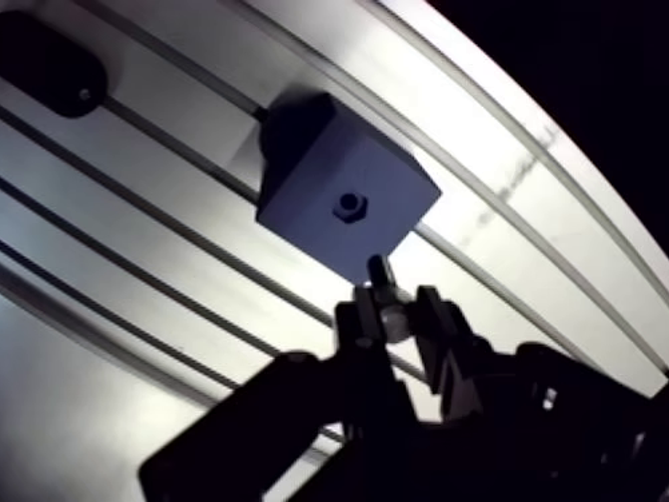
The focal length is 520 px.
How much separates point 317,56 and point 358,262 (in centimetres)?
13.4

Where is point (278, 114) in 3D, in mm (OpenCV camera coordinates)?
(-35, -86, 312)

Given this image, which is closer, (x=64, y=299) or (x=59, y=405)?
(x=64, y=299)

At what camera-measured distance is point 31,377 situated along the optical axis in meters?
0.388

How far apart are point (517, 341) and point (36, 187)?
40.4 centimetres

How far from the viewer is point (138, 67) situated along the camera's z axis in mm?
298

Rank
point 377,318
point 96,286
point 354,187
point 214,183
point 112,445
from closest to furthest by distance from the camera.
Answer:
point 377,318
point 354,187
point 214,183
point 96,286
point 112,445

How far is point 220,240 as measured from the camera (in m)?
0.357

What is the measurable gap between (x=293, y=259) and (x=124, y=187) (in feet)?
0.431

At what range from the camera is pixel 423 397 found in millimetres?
438

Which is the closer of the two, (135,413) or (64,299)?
(64,299)

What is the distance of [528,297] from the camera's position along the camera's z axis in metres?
0.399

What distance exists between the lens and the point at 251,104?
0.324 metres

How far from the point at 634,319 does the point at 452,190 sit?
23.9cm

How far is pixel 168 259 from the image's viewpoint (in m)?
0.360

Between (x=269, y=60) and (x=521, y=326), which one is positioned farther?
(x=521, y=326)

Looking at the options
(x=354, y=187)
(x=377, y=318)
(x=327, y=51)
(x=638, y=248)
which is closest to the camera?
(x=377, y=318)

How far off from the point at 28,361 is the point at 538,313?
1.441 feet

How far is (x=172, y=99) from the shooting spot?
0.311 meters

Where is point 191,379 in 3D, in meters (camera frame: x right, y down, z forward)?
(-0.120, 0.109, 0.412)

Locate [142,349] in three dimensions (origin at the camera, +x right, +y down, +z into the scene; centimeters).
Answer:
(-15.8, 8.1, 39.7)

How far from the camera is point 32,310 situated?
0.359 metres

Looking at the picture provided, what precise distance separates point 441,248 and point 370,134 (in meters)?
0.136
